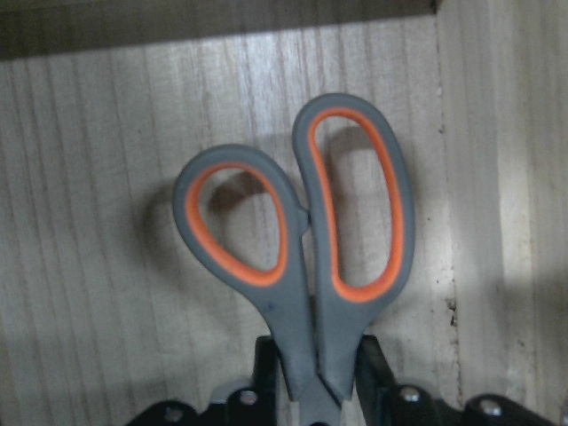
Pixel [541, 332] has a depth from the camera of 12.2 centimetres.
As the crow flies, pixel [361, 382] to pixel [541, 332] is 5.9 centimetres.
The front-to-back separation from pixel [241, 408] back to pixel [240, 135] is 5.0 centimetres.
Pixel [434, 214] lies at roughly 16.2 centimetres from the camera.
Of pixel [361, 382] and pixel [274, 411], the shallower in depth is pixel [274, 411].
